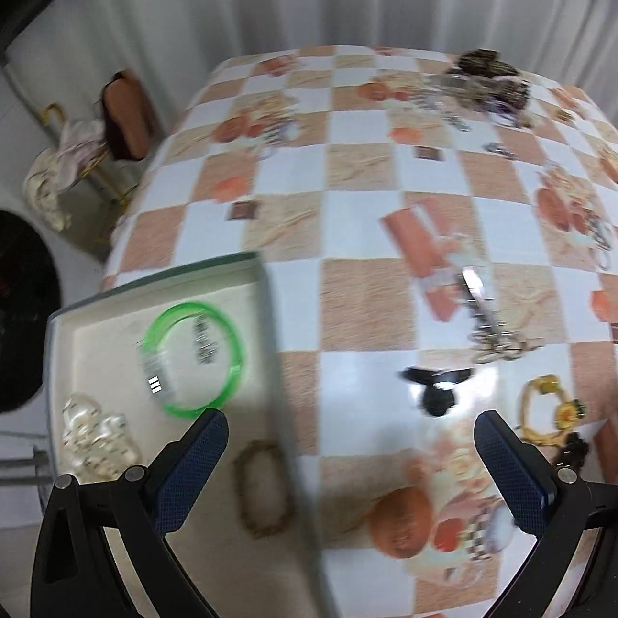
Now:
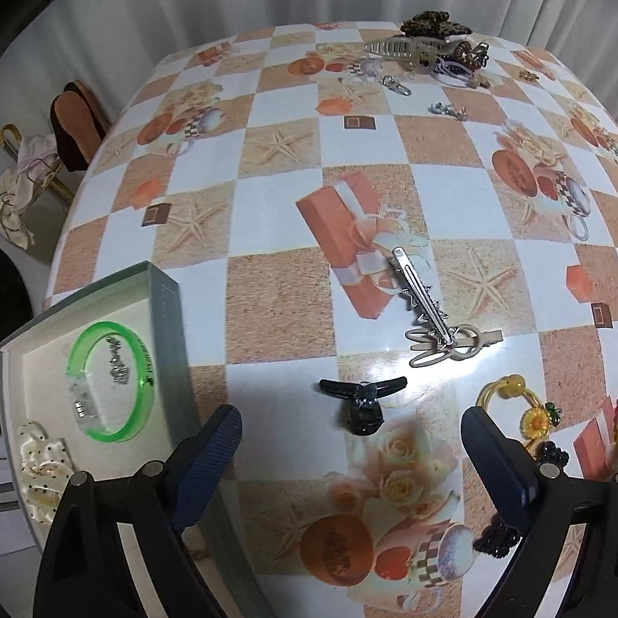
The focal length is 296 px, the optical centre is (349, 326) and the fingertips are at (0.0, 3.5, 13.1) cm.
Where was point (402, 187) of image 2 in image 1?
[467, 216]
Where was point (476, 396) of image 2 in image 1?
[521, 390]
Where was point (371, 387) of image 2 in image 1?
[445, 375]
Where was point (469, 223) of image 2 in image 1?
[518, 251]
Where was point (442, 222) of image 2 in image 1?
[498, 248]
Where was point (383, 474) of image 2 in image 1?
[448, 451]
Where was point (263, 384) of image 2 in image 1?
[353, 370]
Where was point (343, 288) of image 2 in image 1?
[421, 294]
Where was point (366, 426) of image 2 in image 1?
[440, 407]
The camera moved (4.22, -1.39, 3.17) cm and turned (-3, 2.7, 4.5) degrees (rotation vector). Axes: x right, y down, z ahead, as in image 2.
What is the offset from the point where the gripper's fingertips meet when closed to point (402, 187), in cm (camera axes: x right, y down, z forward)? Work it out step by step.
Match in image 1: (467, 216)
Lens distortion: too large to triangulate
Depth by eye ≈ 18.6 cm
Right of the camera ≈ 3.6 cm
Down from the camera ≈ -9.6 cm
From the fingertips = (right, down, depth) − fingertips = (3.6, -9.6, 18.6) − (0.0, 3.5, 13.1) = (3.6, -13.1, 5.5) cm
If I closed now, would that point be between the fingertips? no
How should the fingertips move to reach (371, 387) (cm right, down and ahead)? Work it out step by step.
Match in image 1: (445, 375)
Lens distortion: too large to triangulate
Depth by eye ≈ 14.1 cm
Right of the camera = (x − centre x) × depth ÷ focal length = (371 − 349) × 14.1 ÷ 296 = 1.0 cm
Down from the camera = (y − centre y) × depth ÷ focal length = (387 − 326) × 14.1 ÷ 296 = 2.9 cm
From the fingertips = (right, down, depth) − fingertips = (1.0, 2.9, 14.1) − (0.0, 3.5, 13.1) = (1.0, -0.6, 1.0) cm
If I closed now, would that point be between the fingertips? maybe
